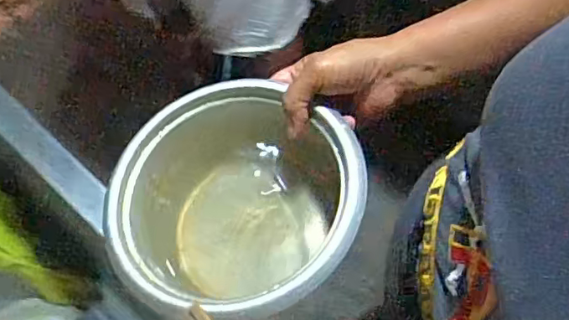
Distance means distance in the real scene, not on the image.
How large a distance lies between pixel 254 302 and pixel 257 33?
2.126ft

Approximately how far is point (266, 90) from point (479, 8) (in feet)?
0.582

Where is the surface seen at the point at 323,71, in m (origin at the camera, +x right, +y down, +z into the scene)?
(0.030, -0.067, 0.423)

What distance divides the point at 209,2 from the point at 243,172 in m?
0.475

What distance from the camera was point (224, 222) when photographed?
0.502 meters

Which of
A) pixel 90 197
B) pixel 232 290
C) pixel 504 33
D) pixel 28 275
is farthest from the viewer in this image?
pixel 28 275

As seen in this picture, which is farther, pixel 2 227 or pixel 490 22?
pixel 2 227

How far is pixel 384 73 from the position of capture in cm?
42.2

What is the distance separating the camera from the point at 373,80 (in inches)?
16.76

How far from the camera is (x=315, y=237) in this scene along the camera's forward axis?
1.583ft

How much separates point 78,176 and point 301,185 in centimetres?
28.6

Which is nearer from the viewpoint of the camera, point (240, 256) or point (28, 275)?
point (240, 256)

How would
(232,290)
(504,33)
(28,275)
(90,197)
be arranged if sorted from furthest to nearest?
1. (28,275)
2. (90,197)
3. (232,290)
4. (504,33)

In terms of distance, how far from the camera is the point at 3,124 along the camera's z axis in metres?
0.654

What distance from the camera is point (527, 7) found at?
1.342 feet

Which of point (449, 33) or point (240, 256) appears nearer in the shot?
point (449, 33)

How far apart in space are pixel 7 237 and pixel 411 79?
652 mm

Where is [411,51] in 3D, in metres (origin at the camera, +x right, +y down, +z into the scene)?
(0.096, -0.083, 0.421)

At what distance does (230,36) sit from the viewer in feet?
3.078

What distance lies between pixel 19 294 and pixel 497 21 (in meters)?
0.827

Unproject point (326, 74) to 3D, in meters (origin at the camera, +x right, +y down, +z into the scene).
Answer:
(0.032, -0.065, 0.423)

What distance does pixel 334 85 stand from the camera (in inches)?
16.81

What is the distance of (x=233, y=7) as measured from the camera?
897 mm
